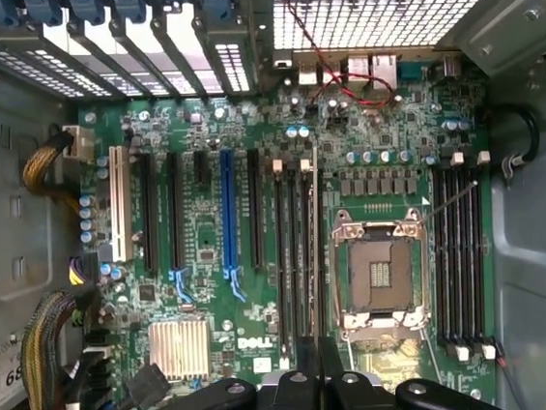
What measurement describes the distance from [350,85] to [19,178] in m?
0.232

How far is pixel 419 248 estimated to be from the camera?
29.6 cm

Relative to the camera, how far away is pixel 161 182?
300 millimetres

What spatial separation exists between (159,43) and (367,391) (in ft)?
0.627

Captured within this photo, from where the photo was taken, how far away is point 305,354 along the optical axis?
0.395ft

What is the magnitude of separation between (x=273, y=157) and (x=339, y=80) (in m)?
0.076

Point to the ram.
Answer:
[316,260]

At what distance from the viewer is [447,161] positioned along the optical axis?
277 mm

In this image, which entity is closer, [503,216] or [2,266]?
[2,266]

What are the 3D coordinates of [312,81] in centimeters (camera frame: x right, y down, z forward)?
(3.0, -9.2, 28.2)

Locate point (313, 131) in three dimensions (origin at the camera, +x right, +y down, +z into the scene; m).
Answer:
(0.032, -0.057, 0.298)

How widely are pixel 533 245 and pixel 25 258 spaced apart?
336 mm

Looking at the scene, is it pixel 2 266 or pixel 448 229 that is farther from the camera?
pixel 448 229

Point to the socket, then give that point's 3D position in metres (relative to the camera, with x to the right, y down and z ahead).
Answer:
(376, 276), at (0.081, 0.056, 0.295)

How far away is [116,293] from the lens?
0.300m

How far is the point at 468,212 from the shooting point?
0.961 feet

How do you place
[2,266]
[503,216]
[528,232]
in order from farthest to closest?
1. [503,216]
2. [528,232]
3. [2,266]

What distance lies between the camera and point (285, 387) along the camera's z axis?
9.6 cm

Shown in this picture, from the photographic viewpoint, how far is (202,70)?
24.5 centimetres
